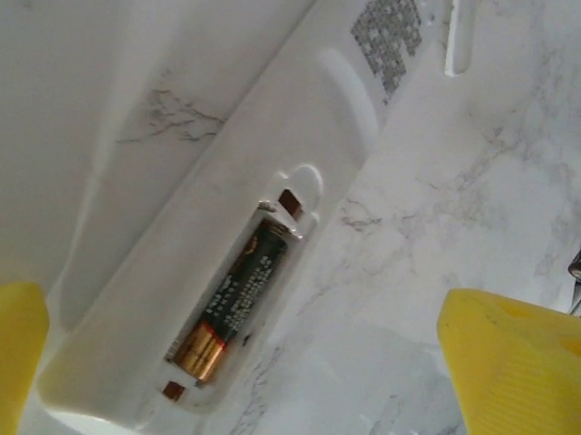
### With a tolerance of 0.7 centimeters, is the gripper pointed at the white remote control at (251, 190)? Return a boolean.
False

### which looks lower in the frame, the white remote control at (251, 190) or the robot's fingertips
The robot's fingertips are lower in the frame.

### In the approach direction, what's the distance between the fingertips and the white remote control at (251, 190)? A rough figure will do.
About 1 inch.

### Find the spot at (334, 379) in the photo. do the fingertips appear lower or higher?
The fingertips are higher in the photo.

